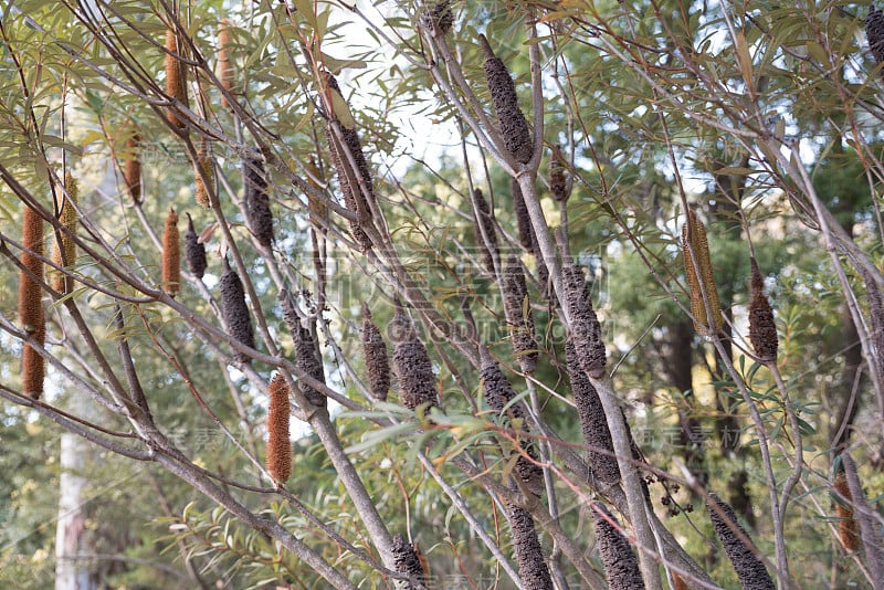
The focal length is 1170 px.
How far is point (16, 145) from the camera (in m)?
1.122
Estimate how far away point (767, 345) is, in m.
1.096
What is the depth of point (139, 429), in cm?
112.1
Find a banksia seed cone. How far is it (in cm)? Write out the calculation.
Location: (32, 302)
Edges: (28, 207), (32, 397)
Span in pixels = sqrt((32 - 28)^2 + (397 - 207)^2) = 190 px
Actual span: about 18.0 cm
Depth = focal length * actual span / span in pixels = 1170 * 18.0 / 190 = 110.8 cm
